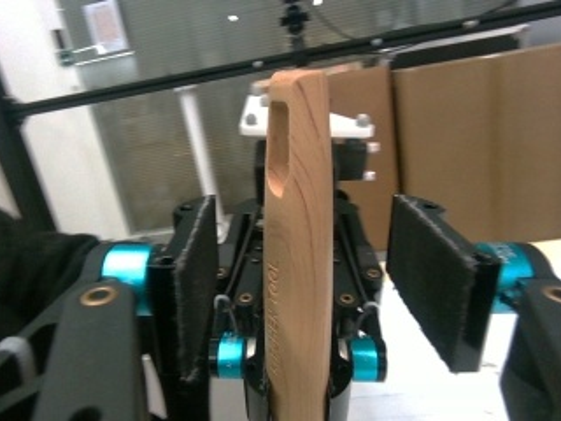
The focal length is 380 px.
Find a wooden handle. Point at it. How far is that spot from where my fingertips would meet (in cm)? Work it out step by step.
Where the fingertips would meet: at (294, 232), depth: about 11.2 cm
Wooden handle: at (298, 206), depth: about 9.9 cm
Ahead = object depth - fingertip depth = 9.9 - 11.2 = -1.3 cm
Right of the fingertips: about 0.0 cm
Down from the fingertips: about -0.7 cm
Total distance = sqrt(ahead^2 + right^2 + down^2) = sqrt((-1.3)^2 + 0.0^2 + (-0.7)^2) = 1.5 cm
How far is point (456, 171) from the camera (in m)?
1.606
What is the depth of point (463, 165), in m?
1.600
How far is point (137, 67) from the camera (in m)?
2.406
